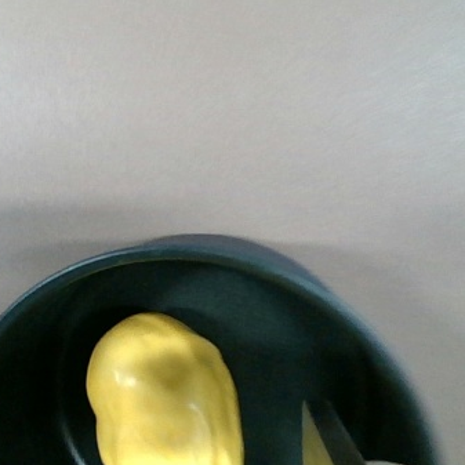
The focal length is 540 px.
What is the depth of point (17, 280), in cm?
27.4
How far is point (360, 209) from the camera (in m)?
0.247
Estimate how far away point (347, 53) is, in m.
0.243
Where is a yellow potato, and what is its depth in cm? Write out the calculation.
Position in the image: (163, 422)
Edges: (96, 441), (239, 411)
Span in the image = √((239 − 96)² + (441 − 411)²) = 146 px
Physical span ≈ 6.2 cm
Depth = focal length × physical span / span in the image = 540 × 6.2 / 146 = 22.9 cm
